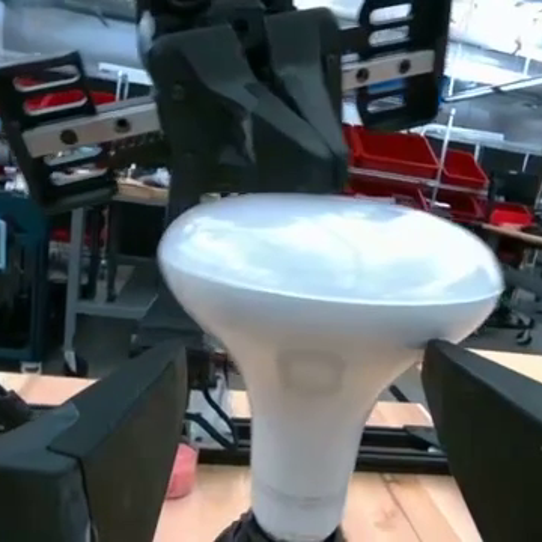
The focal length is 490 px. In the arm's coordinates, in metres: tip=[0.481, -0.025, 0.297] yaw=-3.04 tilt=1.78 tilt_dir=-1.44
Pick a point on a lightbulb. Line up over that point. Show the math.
Lightbulb: pixel (331, 301)
Spot straight below the gripper: (307, 354)
Gap right in the image ≈ 0.003 m
Gap up in the image ≈ 0.000 m
Image right, in the arm's axes = (cos(yaw), sin(yaw)) = (cos(-3.04), sin(-3.04)) = (-0.995, -0.101)
Image up, in the arm's axes = (-sin(yaw), cos(yaw)) = (0.101, -0.995)
Move = gap right × image right + gap up × image up = 0.003 × (-0.995, -0.101) + 0.000 × (0.101, -0.995) = (-0.003, 0.000) m
New position = tip + move = (0.481, -0.025) + (-0.003, 0.000) = (0.478, -0.025) m
Length of the move = √((-0.003)² + 0.000²) = 0.003 m
Already lined up (within 0.02 m)? 0.003 < 0.02, so yes
